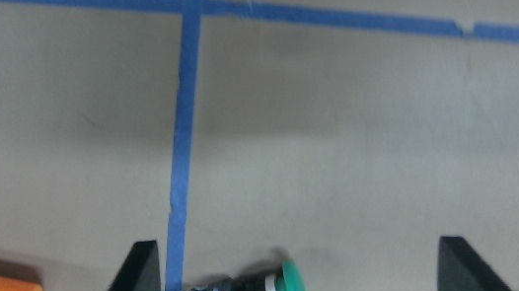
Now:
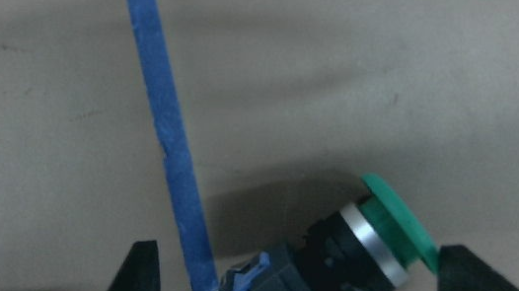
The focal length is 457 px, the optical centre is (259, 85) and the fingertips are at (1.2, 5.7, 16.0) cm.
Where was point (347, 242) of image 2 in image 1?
out of view
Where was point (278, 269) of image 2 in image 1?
out of view
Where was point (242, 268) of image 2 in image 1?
[201, 289]
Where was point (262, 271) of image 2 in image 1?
out of view
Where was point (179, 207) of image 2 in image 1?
[170, 242]
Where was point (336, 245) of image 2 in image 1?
out of view
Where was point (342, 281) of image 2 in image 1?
out of view
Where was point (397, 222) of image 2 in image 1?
out of view
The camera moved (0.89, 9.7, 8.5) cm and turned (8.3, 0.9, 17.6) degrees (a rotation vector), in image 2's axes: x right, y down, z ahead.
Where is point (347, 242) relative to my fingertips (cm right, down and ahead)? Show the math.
Match in image 1: out of view, so can't triangulate
Depth by eye: about 14.9 cm
Right of the camera = (x - centre x) * depth / focal length = (347 - 259) * 14.9 / 457 = 2.9 cm
Down from the camera = (y - centre y) * depth / focal length = (242 - 85) * 14.9 / 457 = 5.1 cm
Offset = (right, down, depth) - fingertips = (2.9, 5.1, 14.9) - (1.2, 5.7, 16.0) = (1.7, -0.6, -1.1) cm
Would closing now pinch that exact spot? yes
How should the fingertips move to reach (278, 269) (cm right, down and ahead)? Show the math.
Match in image 1: out of view, so can't triangulate
Depth by eye: about 14.4 cm
Right of the camera = (x - centre x) * depth / focal length = (278 - 259) * 14.4 / 457 = 0.6 cm
Down from the camera = (y - centre y) * depth / focal length = (269 - 85) * 14.4 / 457 = 5.8 cm
Offset = (right, down, depth) - fingertips = (0.6, 5.8, 14.4) - (1.2, 5.7, 16.0) = (-0.6, 0.1, -1.6) cm
Would closing now pinch that exact spot? yes
